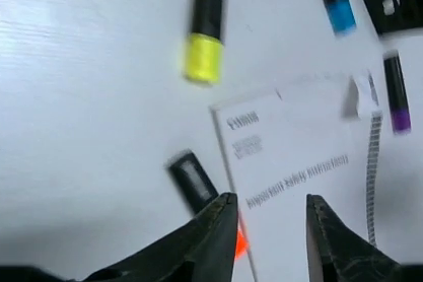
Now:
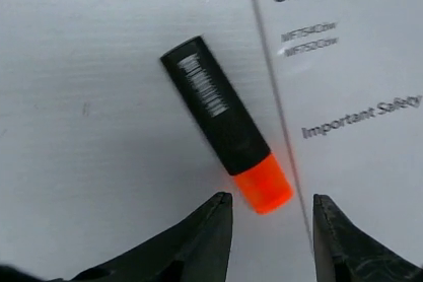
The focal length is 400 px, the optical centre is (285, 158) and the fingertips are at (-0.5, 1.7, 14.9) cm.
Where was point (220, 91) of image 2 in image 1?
[204, 181]
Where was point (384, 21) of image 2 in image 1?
[285, 134]
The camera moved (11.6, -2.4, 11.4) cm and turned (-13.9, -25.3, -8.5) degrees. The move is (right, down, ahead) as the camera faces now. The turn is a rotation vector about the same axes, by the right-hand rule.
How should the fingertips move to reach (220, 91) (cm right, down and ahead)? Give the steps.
In image 1: (204, 181)
Lens distortion: small
Without the rotation = (204, 181) rotated by (13.9, 25.3, 8.5) degrees = (389, 82)
Shift in x = 389 - 220 = 169 px
Pixels from centre = 389 - 285 = 104 px
Depth = (focal length * move right - pixels from centre * move ahead) / shift = (400 * 11.6 - 104 * 11.4) / 169 = (4640 - 1185.6) / 169 = 3454.4 / 169 = 20.4 cm
Right of the camera = (x - centre x) * depth / focal length = (220 - 285) * 20.4 / 400 = -3.3 cm
Down from the camera = (y - centre y) * depth / focal length = (91 - 158) * 20.4 / 400 = -3.4 cm
Offset = (right, down, depth) - fingertips = (-3.3, -3.4, 20.4) - (-0.5, 1.7, 14.9) = (-2.8, -5.1, 5.5) cm
Between the fingers? no
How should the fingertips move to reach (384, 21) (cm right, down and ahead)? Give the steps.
In image 1: (285, 134)
Lens distortion: small
Without the rotation = (285, 134) rotated by (13.9, 25.3, 8.5) degrees = (492, 38)
Shift in x = 492 - 384 = 108 px
Pixels from centre = 492 - 285 = 207 px
Depth = (focal length * move right - pixels from centre * move ahead) / shift = (400 * 11.6 - 207 * 11.4) / 108 = (4640 - 2359.8) / 108 = 2280.2 / 108 = 21.1 cm
Right of the camera = (x - centre x) * depth / focal length = (384 - 285) * 21.1 / 400 = 5.2 cm
Down from the camera = (y - centre y) * depth / focal length = (21 - 158) * 21.1 / 400 = -7.2 cm
Offset = (right, down, depth) - fingertips = (5.2, -7.2, 21.1) - (-0.5, 1.7, 14.9) = (5.7, -8.9, 6.2) cm
Between the fingers? no
